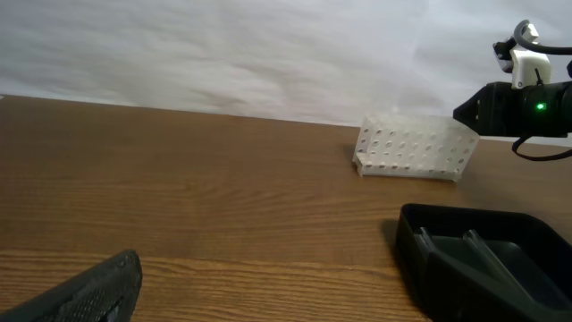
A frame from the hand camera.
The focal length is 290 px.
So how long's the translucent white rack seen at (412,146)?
It's about 186 millimeters long.

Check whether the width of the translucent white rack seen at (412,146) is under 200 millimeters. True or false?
true

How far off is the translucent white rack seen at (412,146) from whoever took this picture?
456 millimeters.

